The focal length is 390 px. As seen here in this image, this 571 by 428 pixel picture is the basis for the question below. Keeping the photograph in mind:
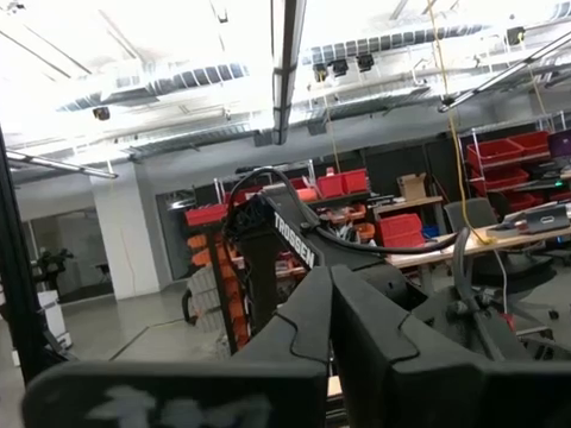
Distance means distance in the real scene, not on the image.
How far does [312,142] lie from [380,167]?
37.24 inches

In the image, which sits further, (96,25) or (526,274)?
(96,25)

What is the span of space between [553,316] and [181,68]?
3742 millimetres

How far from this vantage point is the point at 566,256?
3749 millimetres

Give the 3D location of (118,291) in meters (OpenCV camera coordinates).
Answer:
(-2.141, 0.999, 4.934)

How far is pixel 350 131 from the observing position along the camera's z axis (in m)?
5.015

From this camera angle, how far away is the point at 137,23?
3199 millimetres

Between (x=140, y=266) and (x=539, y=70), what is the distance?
5.559m

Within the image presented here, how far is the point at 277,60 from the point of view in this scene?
289.3 centimetres

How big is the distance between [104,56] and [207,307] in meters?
2.485

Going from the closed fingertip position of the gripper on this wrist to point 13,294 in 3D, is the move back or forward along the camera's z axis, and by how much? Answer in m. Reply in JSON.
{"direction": "forward", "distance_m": 0.500}

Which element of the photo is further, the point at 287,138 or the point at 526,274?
the point at 287,138

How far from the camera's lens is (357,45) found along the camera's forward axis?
3825 millimetres

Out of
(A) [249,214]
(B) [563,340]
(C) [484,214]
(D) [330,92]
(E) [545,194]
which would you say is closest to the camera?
(A) [249,214]

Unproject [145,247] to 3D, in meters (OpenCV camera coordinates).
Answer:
(-1.823, 0.443, 5.034)

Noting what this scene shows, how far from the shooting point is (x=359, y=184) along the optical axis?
224.3cm

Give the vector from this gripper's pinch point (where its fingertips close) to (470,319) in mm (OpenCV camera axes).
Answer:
(112, 51, 145)

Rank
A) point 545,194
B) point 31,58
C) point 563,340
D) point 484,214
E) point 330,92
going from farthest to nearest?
point 330,92, point 545,194, point 31,58, point 484,214, point 563,340

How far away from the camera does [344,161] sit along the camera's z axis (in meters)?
4.852

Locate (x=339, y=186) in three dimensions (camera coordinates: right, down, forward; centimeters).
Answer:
(31.5, -16.2, 224.6)

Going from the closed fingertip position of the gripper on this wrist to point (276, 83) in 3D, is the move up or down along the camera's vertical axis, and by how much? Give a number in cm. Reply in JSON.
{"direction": "up", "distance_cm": 115.1}

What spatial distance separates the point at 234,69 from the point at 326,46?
0.917 meters

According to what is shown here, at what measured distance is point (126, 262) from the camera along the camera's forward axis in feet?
16.349

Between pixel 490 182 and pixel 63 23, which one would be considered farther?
pixel 490 182

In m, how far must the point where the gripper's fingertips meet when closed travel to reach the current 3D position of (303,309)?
0.034

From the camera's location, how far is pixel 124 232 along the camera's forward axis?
16.434ft

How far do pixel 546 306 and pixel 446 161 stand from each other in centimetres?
234.3
